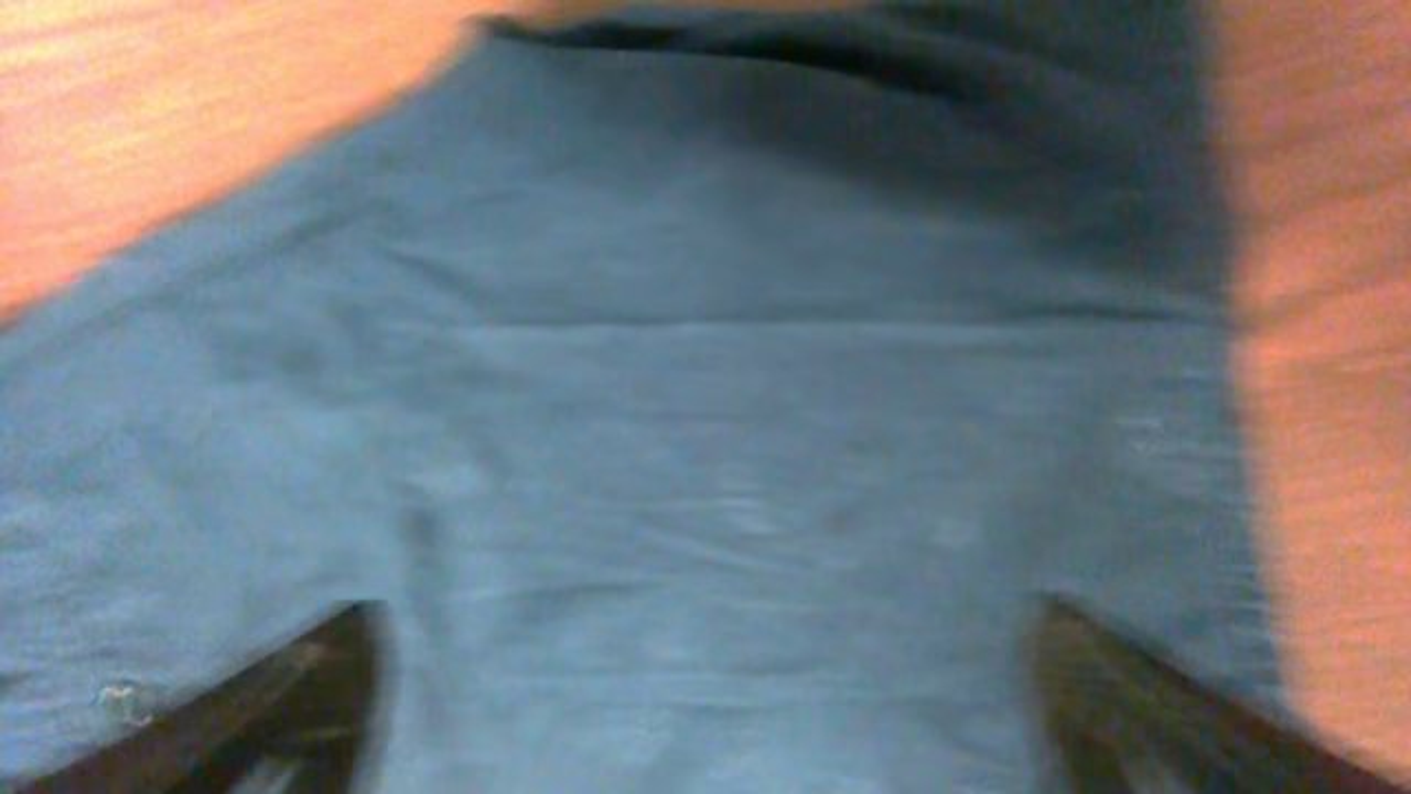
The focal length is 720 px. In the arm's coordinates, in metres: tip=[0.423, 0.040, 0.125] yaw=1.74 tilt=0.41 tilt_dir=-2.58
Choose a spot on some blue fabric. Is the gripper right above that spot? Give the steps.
Blue fabric: at (728, 398)
Spot straight below the gripper: (769, 483)
Offset right in the picture ≈ -0.013 m
Offset up in the picture ≈ 0.027 m
Picture right, in the arm's axes = (cos(yaw), sin(yaw)) = (cos(1.74), sin(1.74)) = (-0.168, 0.986)
Picture up, in the arm's axes = (-sin(yaw), cos(yaw)) = (-0.986, -0.168)
Move = offset right × picture right + offset up × picture up = -0.013 × (-0.168, 0.986) + 0.027 × (-0.986, -0.168) = (-0.024, -0.017) m
New position = tip + move = (0.423, 0.040) + (-0.024, -0.017) = (0.399, 0.023) m
Distance to move = √((-0.024)² + (-0.017)²) = 0.029 m
Lined up (within 0.02 m)? 0.029 ≥ 0.02, so no
